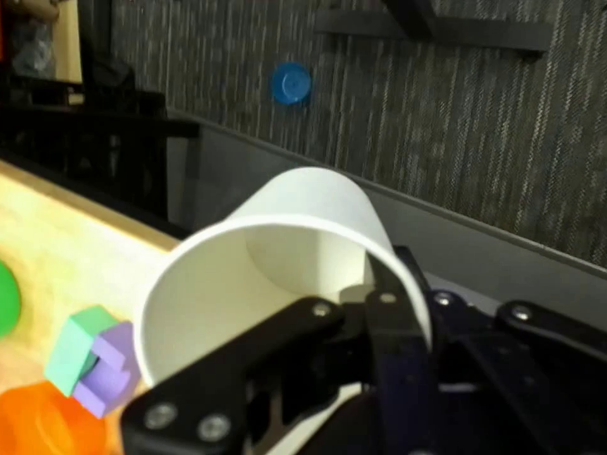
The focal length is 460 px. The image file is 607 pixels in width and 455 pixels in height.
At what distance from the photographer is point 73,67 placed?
4.698 feet

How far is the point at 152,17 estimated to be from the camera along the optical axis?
5.067 ft

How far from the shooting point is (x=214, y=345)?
0.561 feet

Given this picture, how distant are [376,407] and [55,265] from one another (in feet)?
1.548

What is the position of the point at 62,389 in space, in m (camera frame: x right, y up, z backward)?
(-0.220, -0.149, -0.427)

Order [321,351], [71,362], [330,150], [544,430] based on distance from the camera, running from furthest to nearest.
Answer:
[330,150]
[71,362]
[321,351]
[544,430]

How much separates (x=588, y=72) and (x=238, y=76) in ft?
3.138

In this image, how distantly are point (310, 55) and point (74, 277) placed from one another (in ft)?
3.506

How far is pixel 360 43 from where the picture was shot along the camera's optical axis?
1.288 meters

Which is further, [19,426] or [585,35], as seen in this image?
[585,35]

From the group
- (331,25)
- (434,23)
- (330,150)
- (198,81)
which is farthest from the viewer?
(198,81)

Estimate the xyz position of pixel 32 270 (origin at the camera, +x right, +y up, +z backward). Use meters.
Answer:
(-0.283, -0.045, -0.488)

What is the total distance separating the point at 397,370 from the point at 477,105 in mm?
1249

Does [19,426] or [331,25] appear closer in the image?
[19,426]

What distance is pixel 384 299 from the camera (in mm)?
126

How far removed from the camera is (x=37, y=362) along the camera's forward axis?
502mm

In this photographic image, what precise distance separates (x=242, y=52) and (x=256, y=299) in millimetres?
1363

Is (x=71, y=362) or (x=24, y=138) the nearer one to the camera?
(x=71, y=362)

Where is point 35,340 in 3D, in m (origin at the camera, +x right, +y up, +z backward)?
(-0.286, -0.121, -0.498)

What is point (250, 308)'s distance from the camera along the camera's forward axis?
0.197 metres

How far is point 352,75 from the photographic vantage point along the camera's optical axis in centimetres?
130.9

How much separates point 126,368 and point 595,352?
388mm

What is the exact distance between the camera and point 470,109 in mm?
1215
